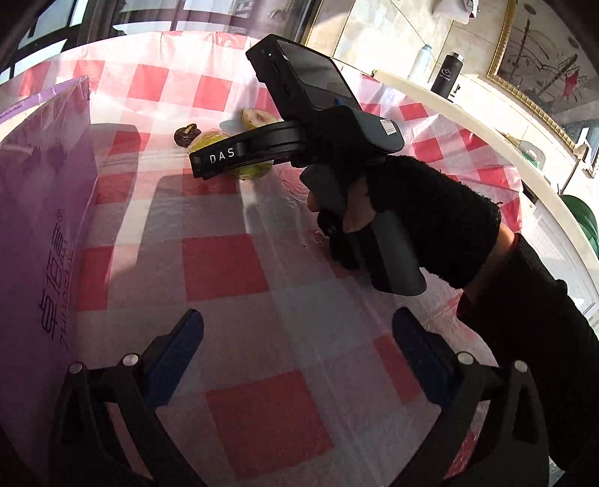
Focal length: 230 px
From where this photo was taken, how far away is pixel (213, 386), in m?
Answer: 0.10 m
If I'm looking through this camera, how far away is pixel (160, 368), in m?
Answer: 0.06 m
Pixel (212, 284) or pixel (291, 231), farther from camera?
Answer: pixel (291, 231)
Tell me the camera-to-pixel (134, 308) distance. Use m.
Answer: 0.11 m
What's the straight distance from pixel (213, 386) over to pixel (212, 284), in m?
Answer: 0.07 m
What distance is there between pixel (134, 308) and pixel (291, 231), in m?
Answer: 0.14 m
